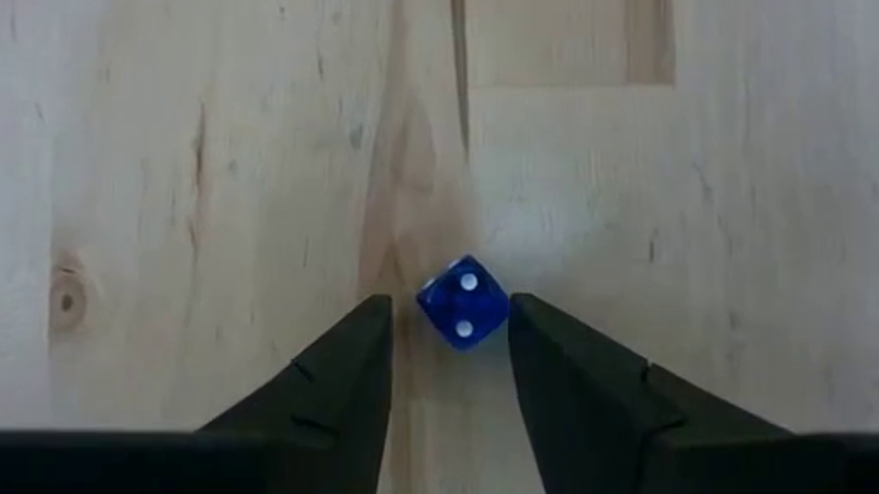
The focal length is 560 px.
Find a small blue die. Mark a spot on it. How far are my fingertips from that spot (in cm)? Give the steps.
Where the fingertips would meet: at (454, 314), depth ≈ 11.0 cm
Small blue die: at (460, 298), depth ≈ 10.8 cm
Forward = object depth - fingertip depth = 10.8 - 11.0 = -0.2 cm
Right of the fingertips ≈ 0.1 cm
Down from the fingertips ≈ -0.3 cm
Distance = √(forward² + right² + down²) = √((-0.2)² + 0.1² + (-0.3)²) = 0.4 cm
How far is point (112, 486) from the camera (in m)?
0.035
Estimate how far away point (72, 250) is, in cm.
11.4
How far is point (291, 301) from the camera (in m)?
0.113
